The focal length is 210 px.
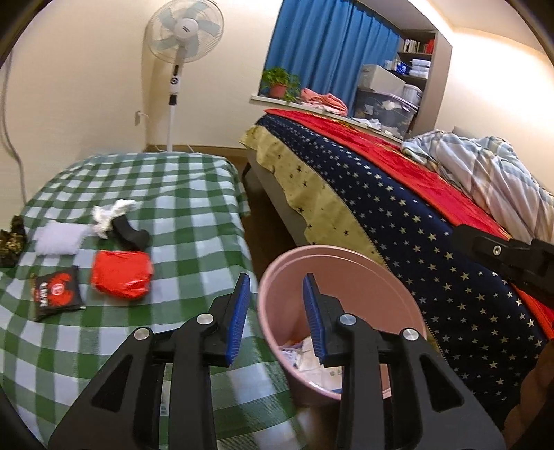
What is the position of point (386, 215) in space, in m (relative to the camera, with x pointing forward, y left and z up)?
(0.331, -0.186, 0.019)

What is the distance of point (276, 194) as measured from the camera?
2.543ft

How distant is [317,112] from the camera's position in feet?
4.997

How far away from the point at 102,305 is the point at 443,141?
3.564 feet

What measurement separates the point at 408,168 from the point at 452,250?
0.750ft

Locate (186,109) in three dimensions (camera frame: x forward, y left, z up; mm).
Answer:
(1200, 614, 794)

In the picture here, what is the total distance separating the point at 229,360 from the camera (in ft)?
0.203

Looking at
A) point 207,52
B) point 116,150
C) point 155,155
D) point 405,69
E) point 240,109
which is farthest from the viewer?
point 405,69

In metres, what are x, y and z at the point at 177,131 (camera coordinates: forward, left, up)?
(1.263, 0.697, 0.664)

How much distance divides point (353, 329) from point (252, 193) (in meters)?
1.137

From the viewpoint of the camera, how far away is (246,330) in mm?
175

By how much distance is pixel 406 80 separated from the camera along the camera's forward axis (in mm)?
1822

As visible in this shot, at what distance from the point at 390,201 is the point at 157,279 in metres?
0.361

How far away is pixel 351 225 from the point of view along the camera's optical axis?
16.09 inches

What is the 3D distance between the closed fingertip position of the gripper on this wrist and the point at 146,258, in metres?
0.159

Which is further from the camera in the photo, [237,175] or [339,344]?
[237,175]

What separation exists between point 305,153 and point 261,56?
114.7 cm

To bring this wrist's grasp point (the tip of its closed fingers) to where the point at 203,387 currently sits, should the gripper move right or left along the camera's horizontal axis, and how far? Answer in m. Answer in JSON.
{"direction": "left", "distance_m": 0.021}

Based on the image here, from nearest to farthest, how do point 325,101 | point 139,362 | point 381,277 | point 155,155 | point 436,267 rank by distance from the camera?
point 139,362
point 436,267
point 381,277
point 155,155
point 325,101

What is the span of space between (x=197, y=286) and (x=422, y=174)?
46.4 cm

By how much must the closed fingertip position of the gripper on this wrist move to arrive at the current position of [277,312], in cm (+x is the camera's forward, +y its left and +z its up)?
(21.4, 0.0, -11.1)

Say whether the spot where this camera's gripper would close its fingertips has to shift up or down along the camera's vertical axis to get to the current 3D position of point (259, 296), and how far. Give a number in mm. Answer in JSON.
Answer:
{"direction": "down", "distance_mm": 43}

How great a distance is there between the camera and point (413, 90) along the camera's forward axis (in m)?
1.722

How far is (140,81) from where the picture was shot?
81.1 cm

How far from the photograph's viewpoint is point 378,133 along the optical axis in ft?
5.884

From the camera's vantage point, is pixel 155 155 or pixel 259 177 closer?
pixel 155 155

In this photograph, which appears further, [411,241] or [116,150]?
[116,150]
